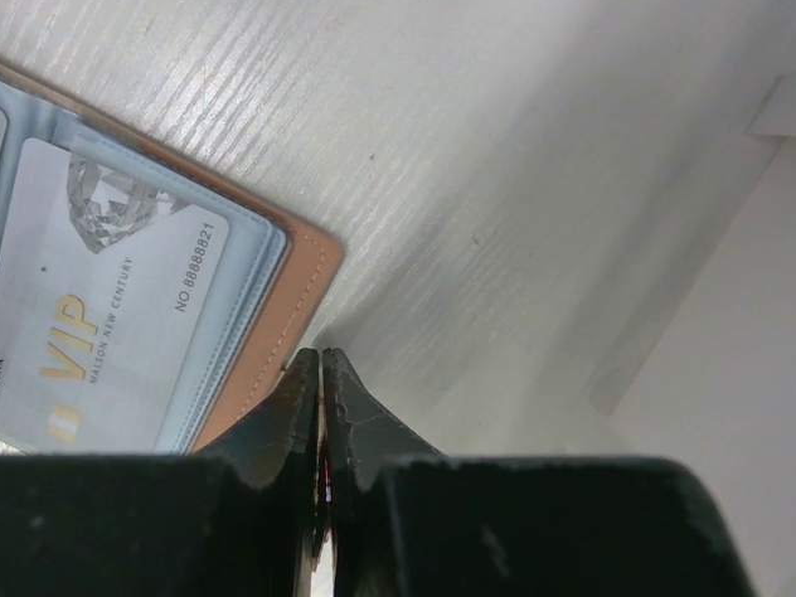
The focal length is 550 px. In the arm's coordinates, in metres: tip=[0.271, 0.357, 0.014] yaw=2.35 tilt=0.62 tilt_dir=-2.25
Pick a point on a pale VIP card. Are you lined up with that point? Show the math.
Pale VIP card: pixel (110, 247)
Where the gripper would land if lowered vertically: (320, 352)
Offset right in the image ≈ -0.052 m
Offset up in the image ≈ 0.031 m
Image right, in the arm's axes = (cos(yaw), sin(yaw)) = (cos(2.35), sin(2.35)) = (-0.703, 0.711)
Image up, in the arm's axes = (-sin(yaw), cos(yaw)) = (-0.711, -0.703)
Move = offset right * image right + offset up * image up = -0.052 * (-0.703, 0.711) + 0.031 * (-0.711, -0.703) = (0.015, -0.059) m
Target = tip + move = (0.271, 0.357) + (0.015, -0.059) = (0.286, 0.298) m
Length of the move = sqrt(0.015^2 + (-0.059)^2) = 0.061 m
Lined up (within 0.02 m)? 0.061 >= 0.02, so no
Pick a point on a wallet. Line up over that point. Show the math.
Wallet: pixel (22, 161)
Where the gripper would land if lowered vertically: (320, 352)
Offset right in the image ≈ -0.072 m
Offset up in the image ≈ 0.053 m
Image right, in the arm's axes = (cos(yaw), sin(yaw)) = (cos(2.35), sin(2.35)) = (-0.703, 0.711)
Image up, in the arm's axes = (-sin(yaw), cos(yaw)) = (-0.711, -0.703)
Move = offset right * image right + offset up * image up = -0.072 * (-0.703, 0.711) + 0.053 * (-0.711, -0.703) = (0.013, -0.088) m
Target = tip + move = (0.271, 0.357) + (0.013, -0.088) = (0.284, 0.269) m
Length of the move = sqrt(0.013^2 + (-0.088)^2) = 0.089 m
Lined up to begin with (within 0.02 m)? 0.089 >= 0.02, so no
